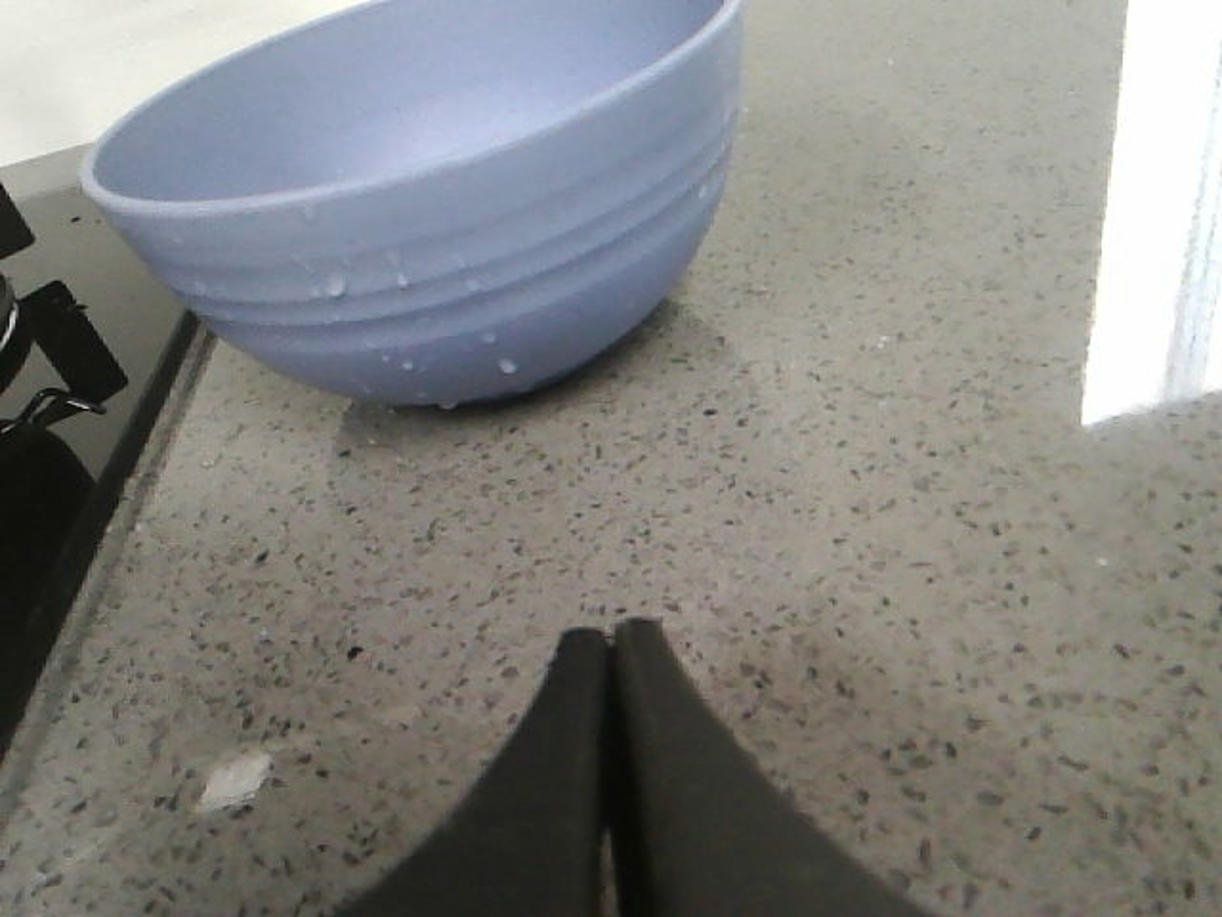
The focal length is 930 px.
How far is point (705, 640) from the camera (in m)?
0.160
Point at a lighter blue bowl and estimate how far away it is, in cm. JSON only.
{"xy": [422, 191], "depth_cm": 15.6}
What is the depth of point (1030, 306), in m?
0.214
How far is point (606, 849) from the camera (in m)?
0.102
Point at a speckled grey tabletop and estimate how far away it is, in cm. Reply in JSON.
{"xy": [879, 480], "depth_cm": 18.0}
